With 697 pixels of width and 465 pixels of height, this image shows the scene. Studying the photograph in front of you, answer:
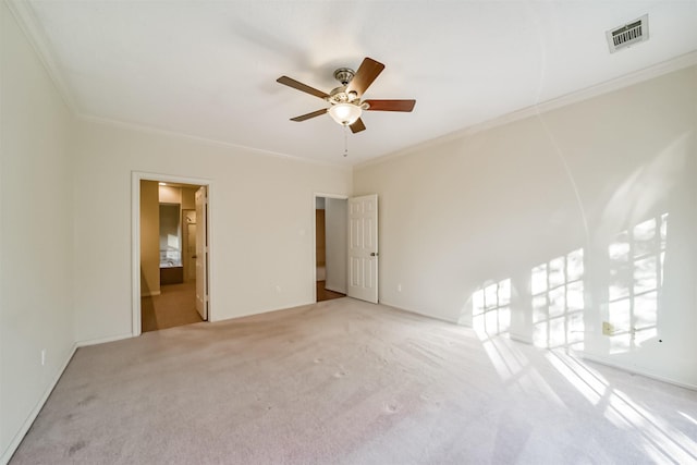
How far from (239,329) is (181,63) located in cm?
308

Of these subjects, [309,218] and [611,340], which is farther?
[309,218]

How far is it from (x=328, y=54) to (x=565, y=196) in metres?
2.77

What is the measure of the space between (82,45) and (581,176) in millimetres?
4492

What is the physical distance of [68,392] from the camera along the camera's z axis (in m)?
2.29

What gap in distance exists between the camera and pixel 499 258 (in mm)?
3516

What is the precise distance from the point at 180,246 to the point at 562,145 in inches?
349

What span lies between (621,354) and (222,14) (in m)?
4.31

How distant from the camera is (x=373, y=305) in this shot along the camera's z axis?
503cm

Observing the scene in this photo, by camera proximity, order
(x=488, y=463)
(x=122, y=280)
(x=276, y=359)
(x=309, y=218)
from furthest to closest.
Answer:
1. (x=309, y=218)
2. (x=122, y=280)
3. (x=276, y=359)
4. (x=488, y=463)

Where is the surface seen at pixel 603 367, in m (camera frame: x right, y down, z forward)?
(2.44, 1.29, 2.67)

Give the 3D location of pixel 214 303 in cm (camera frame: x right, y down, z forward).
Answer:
(-197, 104, 409)

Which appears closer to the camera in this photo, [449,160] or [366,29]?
[366,29]

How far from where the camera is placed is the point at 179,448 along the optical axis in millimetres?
1685

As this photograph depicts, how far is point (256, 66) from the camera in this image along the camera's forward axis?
2320mm

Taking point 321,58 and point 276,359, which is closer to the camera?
point 321,58

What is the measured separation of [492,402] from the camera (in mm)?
2135

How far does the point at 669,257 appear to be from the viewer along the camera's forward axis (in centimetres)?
240

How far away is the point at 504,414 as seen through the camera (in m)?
1.99

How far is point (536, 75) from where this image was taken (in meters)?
2.53

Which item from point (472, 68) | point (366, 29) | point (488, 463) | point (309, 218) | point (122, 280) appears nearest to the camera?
point (488, 463)

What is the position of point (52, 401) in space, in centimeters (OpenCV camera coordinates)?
(-229, 131, 216)

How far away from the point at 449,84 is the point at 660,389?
3145 millimetres
